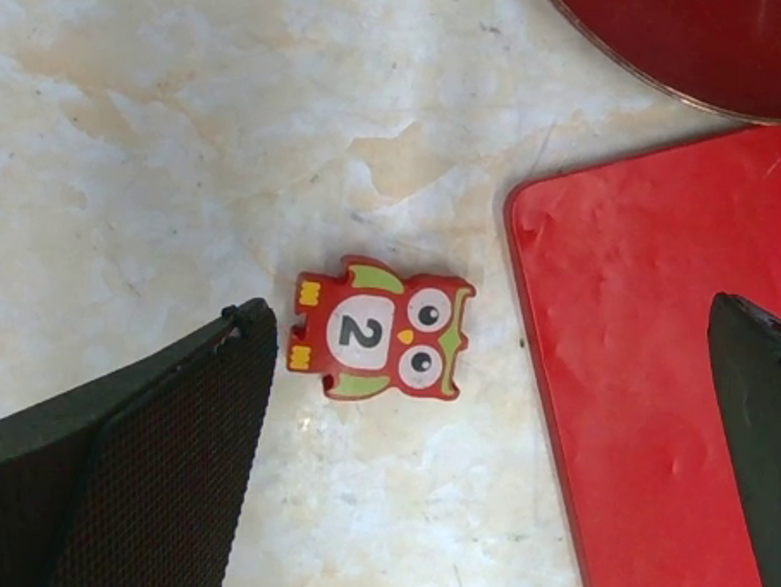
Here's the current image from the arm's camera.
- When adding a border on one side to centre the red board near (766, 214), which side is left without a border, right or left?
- left
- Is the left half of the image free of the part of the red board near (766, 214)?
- yes
